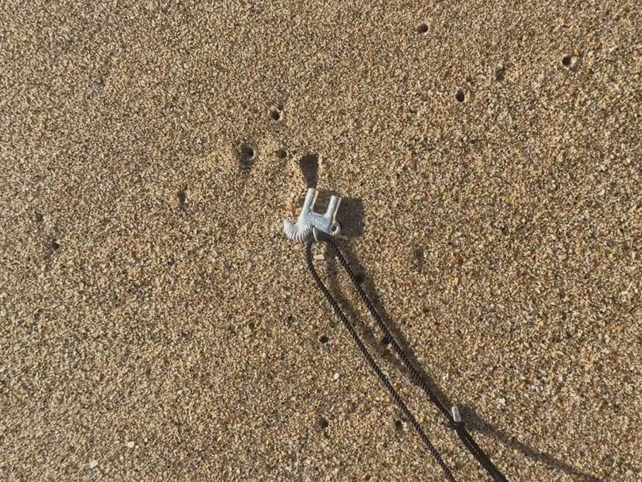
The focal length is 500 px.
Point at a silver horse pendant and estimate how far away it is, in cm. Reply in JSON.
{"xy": [313, 218], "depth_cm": 19.5}
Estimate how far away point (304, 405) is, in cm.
19.3
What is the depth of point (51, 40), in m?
0.22
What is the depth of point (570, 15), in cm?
18.9
